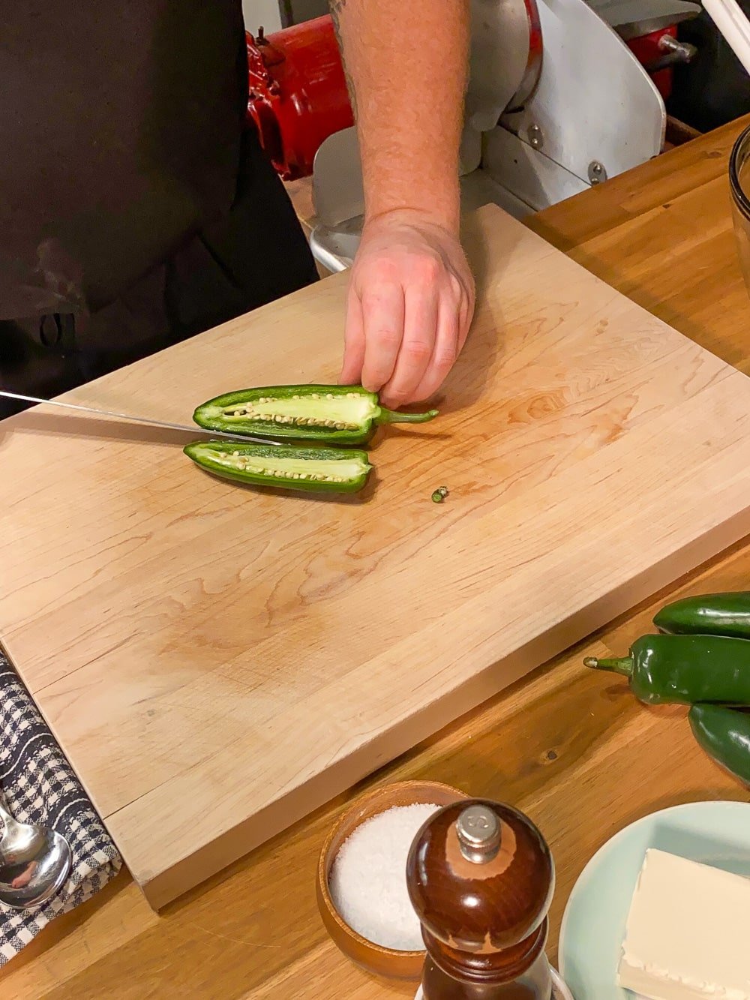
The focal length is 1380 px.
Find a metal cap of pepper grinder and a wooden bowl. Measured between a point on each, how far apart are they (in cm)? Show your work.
Metal cap of pepper grinder: pixel (478, 834), depth: about 44.5 cm
Wooden bowl: pixel (328, 855), depth: about 56.9 cm
Gap in the image plane: about 6.5 cm
Depth gap = 56.9 - 44.5 = 12.4 cm
Straight-line distance = sqrt(gap in the image plane^2 + depth gap^2) = sqrt(6.5^2 + 12.4^2) = 14.0 cm
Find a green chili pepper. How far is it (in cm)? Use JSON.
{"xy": [303, 413], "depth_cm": 75.6}
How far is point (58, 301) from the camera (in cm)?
82.9
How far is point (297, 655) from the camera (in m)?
0.65
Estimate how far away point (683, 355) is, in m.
0.78
